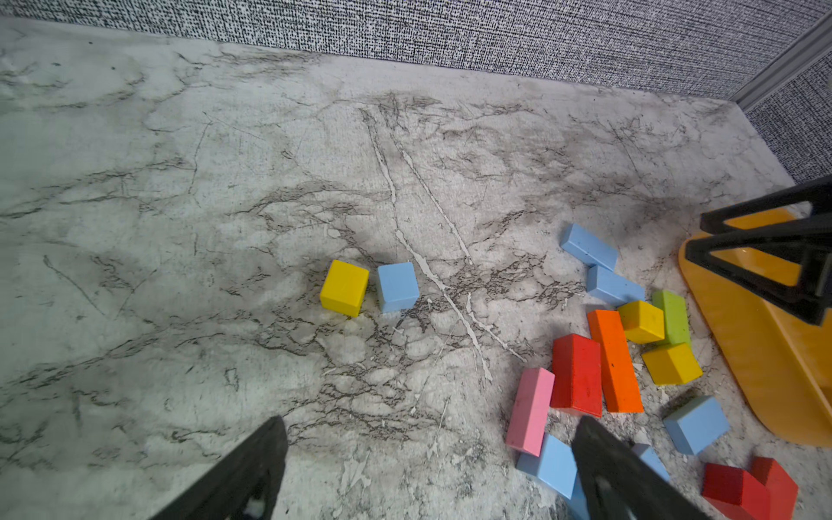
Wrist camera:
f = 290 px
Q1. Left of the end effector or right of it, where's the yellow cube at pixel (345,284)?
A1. The yellow cube at pixel (345,284)? left.

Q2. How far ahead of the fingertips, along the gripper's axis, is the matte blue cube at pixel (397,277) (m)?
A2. 0.140 m more.

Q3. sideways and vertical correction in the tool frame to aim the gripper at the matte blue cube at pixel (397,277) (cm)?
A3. It's 2.2 cm to the left and 2.5 cm down in the gripper's frame.

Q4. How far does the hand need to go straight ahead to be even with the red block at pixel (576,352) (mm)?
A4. It's 127 mm.

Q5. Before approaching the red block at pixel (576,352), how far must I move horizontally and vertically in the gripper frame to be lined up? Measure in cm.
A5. To center the red block at pixel (576,352) on the tool axis, the gripper moves 12.8 cm to the right and 8.7 cm down.

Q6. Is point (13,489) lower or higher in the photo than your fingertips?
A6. In the photo, point (13,489) appears lower than the fingertips.

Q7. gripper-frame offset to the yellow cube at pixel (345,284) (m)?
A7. The hand-frame displacement from the fingertips to the yellow cube at pixel (345,284) is 0.060 m to the left, 0.024 m down and 0.127 m forward.

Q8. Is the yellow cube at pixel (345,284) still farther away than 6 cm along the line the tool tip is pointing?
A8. yes

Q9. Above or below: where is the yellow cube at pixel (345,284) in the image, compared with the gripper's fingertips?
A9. In the image, the yellow cube at pixel (345,284) is above the gripper's fingertips.

